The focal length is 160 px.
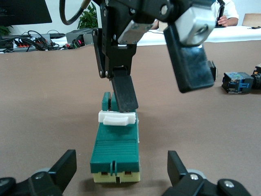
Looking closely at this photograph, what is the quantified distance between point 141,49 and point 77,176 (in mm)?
581

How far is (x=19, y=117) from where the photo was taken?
253 millimetres

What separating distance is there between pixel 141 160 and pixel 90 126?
0.093 meters

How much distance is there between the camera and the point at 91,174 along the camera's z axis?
159 mm

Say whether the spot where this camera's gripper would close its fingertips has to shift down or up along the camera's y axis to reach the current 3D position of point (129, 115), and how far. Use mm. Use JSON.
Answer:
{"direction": "up", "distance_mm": 46}

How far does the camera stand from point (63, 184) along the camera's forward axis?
0.408 ft

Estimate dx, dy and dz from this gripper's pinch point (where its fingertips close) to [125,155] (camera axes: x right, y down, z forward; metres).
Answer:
(0.004, -0.012, -0.023)

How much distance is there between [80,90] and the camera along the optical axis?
0.332 m

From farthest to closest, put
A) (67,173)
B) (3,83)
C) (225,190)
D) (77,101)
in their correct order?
(3,83) → (77,101) → (67,173) → (225,190)

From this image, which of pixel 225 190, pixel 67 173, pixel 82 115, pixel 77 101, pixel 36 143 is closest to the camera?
pixel 225 190

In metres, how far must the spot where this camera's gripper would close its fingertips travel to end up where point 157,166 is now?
0.038

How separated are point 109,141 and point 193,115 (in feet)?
0.474

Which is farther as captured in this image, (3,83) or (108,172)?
(3,83)

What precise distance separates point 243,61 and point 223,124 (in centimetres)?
34.4

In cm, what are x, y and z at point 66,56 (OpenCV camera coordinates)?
(-24.4, -16.1, 58.6)

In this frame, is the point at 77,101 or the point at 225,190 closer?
the point at 225,190

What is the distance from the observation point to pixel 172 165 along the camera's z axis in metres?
0.131

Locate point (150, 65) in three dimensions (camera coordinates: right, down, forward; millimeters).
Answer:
(53, -98, 457)

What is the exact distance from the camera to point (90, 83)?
14.30 inches

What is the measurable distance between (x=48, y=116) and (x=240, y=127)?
28.5cm

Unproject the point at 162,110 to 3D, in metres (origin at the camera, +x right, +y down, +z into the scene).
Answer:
(0.049, 0.018, 0.254)

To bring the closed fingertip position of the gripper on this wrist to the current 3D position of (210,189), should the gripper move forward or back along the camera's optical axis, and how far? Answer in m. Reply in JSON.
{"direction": "back", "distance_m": 0.064}

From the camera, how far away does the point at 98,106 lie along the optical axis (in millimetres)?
274

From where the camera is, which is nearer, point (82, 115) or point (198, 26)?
point (198, 26)

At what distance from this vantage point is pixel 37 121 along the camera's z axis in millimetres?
241

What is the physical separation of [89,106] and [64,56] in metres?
0.397

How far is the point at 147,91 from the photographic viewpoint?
31.6 cm
